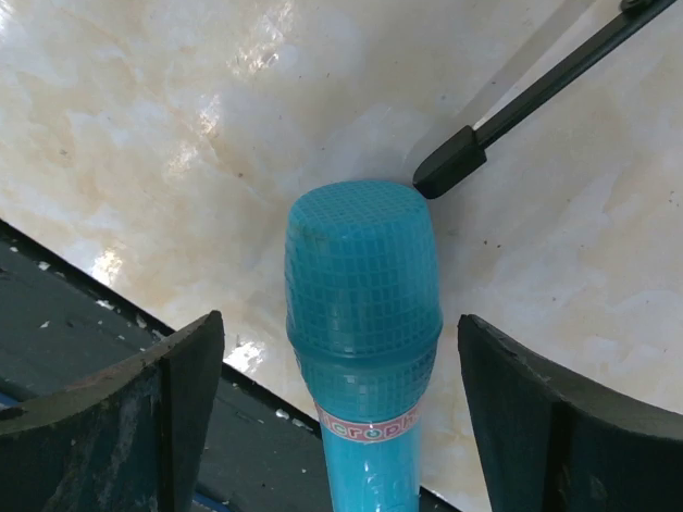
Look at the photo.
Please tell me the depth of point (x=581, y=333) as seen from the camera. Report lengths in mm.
170 millimetres
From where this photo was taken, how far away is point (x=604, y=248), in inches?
6.1 inches
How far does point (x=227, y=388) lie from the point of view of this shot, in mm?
181 millimetres
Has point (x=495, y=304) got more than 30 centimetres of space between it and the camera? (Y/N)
N
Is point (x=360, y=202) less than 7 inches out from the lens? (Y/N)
Y
